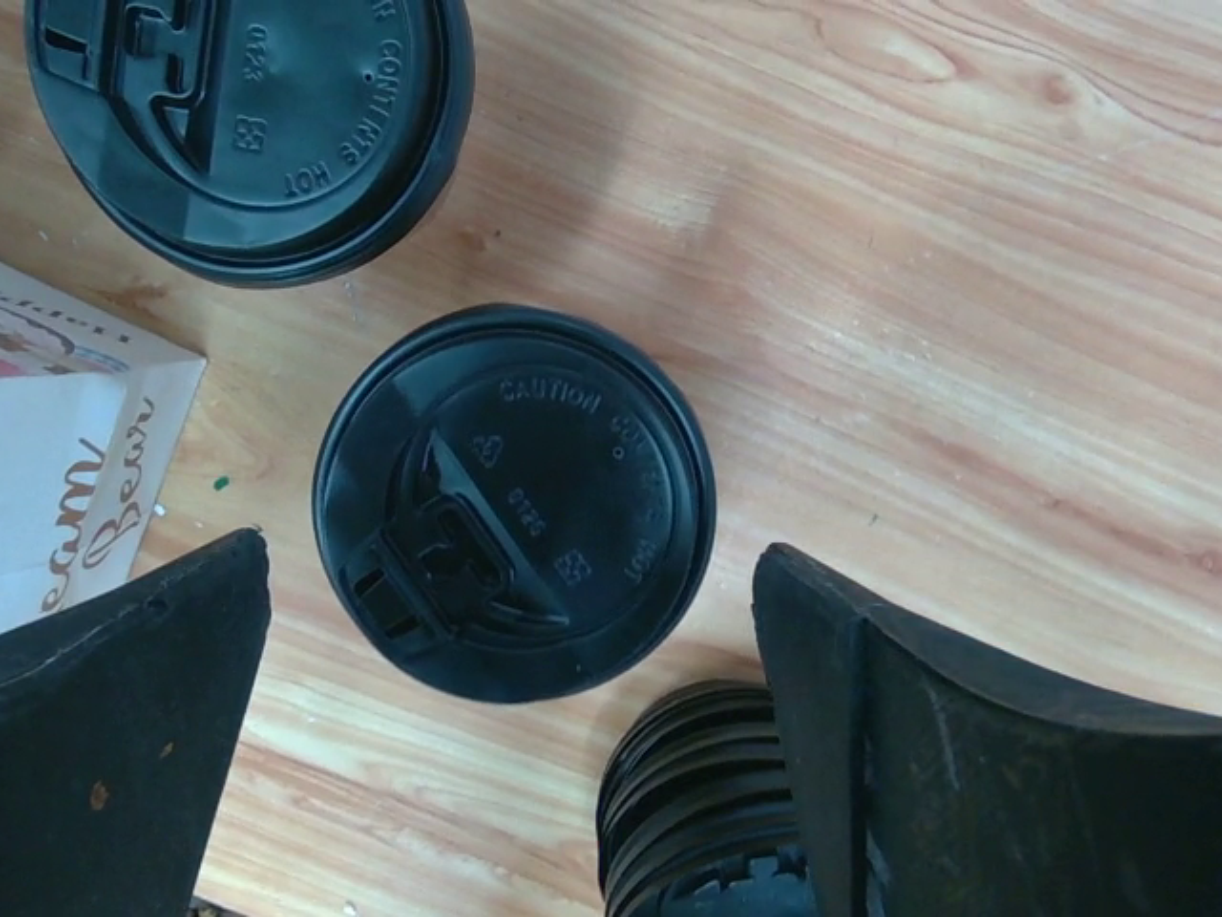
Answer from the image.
the black lid located at 512,478 grip opening = 8.4 centimetres.
depth reading for the black lid located at 512,478 = 17.1 centimetres.
